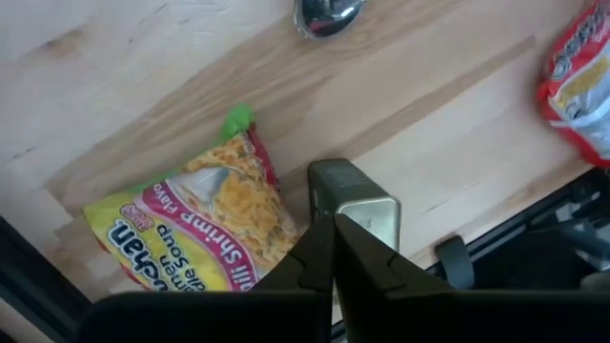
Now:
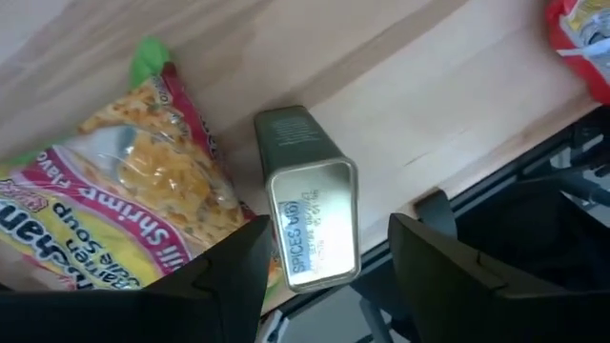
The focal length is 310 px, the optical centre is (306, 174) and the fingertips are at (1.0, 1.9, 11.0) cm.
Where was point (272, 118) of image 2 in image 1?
[327, 166]
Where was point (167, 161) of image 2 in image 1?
[249, 196]
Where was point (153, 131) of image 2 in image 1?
[242, 173]
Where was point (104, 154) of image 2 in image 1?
[204, 188]
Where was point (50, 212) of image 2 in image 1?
[154, 232]
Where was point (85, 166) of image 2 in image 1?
[188, 196]
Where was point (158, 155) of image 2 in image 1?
[243, 191]
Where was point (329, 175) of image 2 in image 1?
[380, 209]
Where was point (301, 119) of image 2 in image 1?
[350, 168]
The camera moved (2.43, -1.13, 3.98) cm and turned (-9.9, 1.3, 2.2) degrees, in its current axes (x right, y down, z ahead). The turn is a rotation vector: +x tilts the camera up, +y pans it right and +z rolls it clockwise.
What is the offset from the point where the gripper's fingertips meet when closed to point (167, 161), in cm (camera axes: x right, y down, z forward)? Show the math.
Match in image 1: (249, 196)
Lens distortion: small
With the camera's turn undone = (249, 196) rotated by (9.9, -1.3, -2.2) degrees = (241, 145)
Shift in x = 241 − 167 = 74 px
Pixels from centre = 241 − 306 = -65 px
Depth = (focal length × move right − pixels from centre × move ahead) ÷ shift = (310 × 2.43 − (-65) × 3.98) ÷ 74 = (753.3 − (-258.7)) ÷ 74 = 1012 ÷ 74 = 13.7 cm
Right of the camera = (x − centre x) × depth ÷ focal length = (167 − 306) × 13.7 ÷ 310 = -6.1 cm
Down from the camera = (y − centre y) × depth ÷ focal length = (161 − 174) × 13.7 ÷ 310 = -0.6 cm
From the fingertips = (right, down, depth) − fingertips = (-6.1, -0.6, 13.7) − (1.0, 1.9, 11.0) = (-7.1, -2.5, 2.7) cm
Between the fingers? no
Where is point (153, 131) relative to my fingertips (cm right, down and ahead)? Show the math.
Match in image 1: (242, 173)
Lens distortion: small
With the camera's turn undone = (242, 173) rotated by (9.9, -1.3, -2.2) degrees = (233, 121)
Shift in x = 233 − 153 = 80 px
Pixels from centre = 233 − 306 = -73 px
Depth = (focal length × move right − pixels from centre × move ahead) ÷ shift = (310 × 2.43 − (-73) × 3.98) ÷ 80 = (753.3 − (-290.54)) ÷ 80 = 1043.84 ÷ 80 = 13.0 cm
Right of the camera = (x − centre x) × depth ÷ focal length = (153 − 306) × 13.0 ÷ 310 = -6.4 cm
Down from the camera = (y − centre y) × depth ÷ focal length = (131 − 174) × 13.0 ÷ 310 = -1.8 cm
From the fingertips = (right, down, depth) − fingertips = (-6.4, -1.8, 13.0) − (1.0, 1.9, 11.0) = (-7.4, -3.7, 2.0) cm
Between the fingers? no
